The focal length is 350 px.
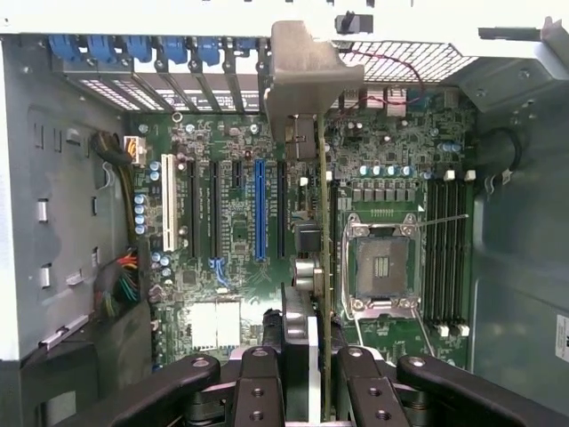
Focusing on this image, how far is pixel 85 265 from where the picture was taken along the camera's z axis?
9.82 inches

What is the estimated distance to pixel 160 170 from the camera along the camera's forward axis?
318 mm

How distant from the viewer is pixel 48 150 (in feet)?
0.678

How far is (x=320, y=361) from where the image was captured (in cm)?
11.8

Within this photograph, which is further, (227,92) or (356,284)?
(356,284)

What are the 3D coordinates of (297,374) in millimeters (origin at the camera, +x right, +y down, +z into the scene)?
(4, 51, 112)

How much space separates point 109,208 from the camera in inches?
11.35

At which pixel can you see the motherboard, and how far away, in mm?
(231, 222), 326 mm

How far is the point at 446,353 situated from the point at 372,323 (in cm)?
8.3

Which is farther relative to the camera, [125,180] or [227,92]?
[125,180]

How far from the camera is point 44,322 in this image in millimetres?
200

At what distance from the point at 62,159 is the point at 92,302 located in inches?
4.15

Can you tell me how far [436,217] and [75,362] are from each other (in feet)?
1.023

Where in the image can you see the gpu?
[322, 222]

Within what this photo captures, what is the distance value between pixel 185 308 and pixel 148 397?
255mm

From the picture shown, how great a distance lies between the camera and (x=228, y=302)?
12.89 inches

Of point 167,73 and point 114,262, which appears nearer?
point 167,73

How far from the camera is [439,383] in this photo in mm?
92

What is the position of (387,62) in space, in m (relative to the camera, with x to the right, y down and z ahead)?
(0.071, -0.106, 0.238)
